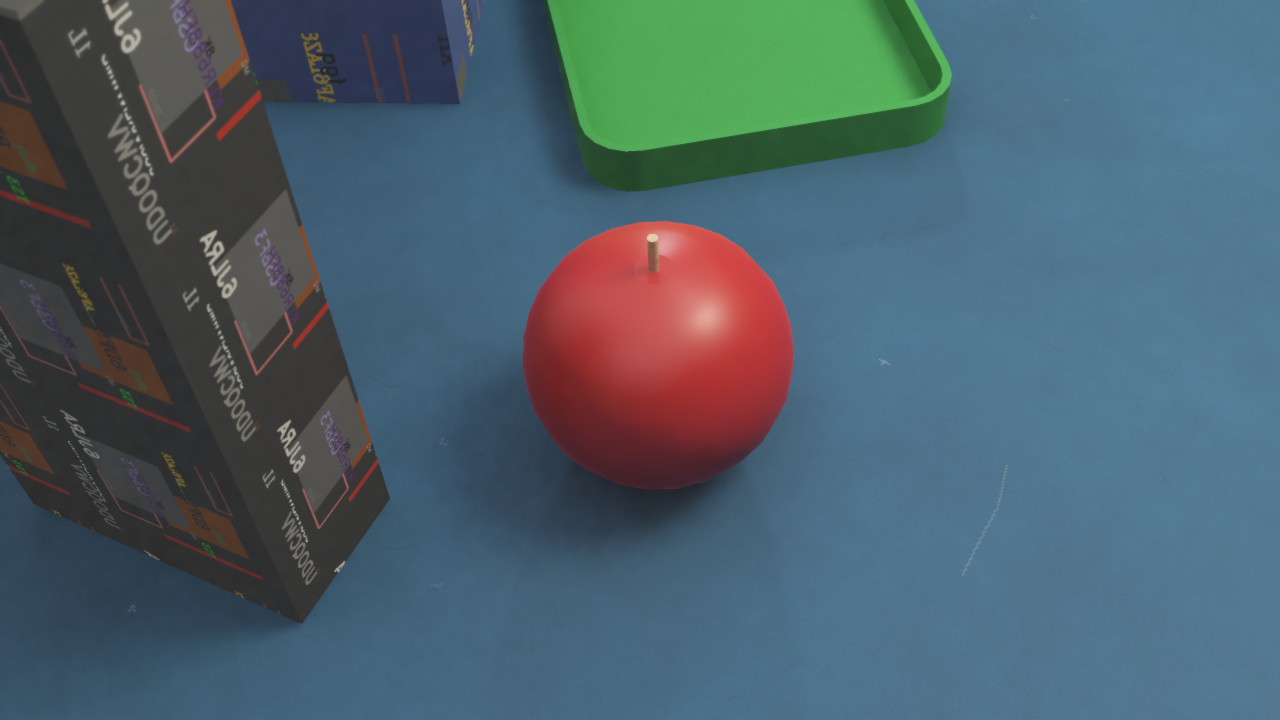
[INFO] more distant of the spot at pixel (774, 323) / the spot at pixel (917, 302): The spot at pixel (917, 302)
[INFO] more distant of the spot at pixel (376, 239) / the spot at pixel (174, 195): The spot at pixel (376, 239)
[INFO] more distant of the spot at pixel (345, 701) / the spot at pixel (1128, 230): The spot at pixel (1128, 230)
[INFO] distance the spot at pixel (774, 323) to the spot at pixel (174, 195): 5.5 inches
